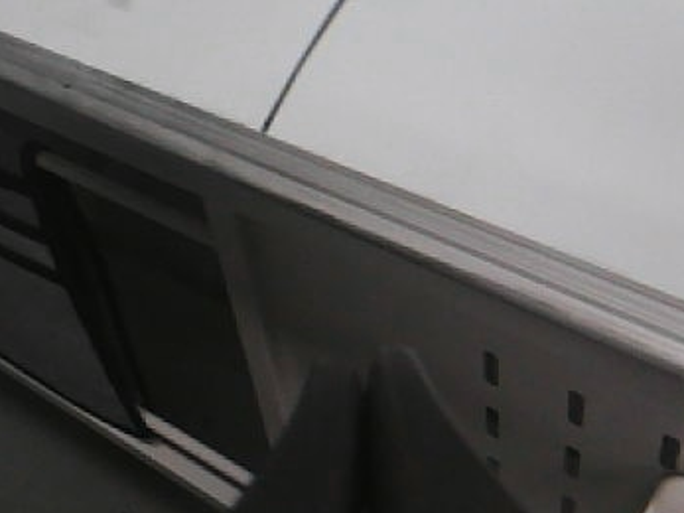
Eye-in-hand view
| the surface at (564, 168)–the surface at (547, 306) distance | 4.1 centimetres |
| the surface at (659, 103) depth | 27.3 centimetres |
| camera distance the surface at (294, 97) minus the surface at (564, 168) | 4.7 centimetres |
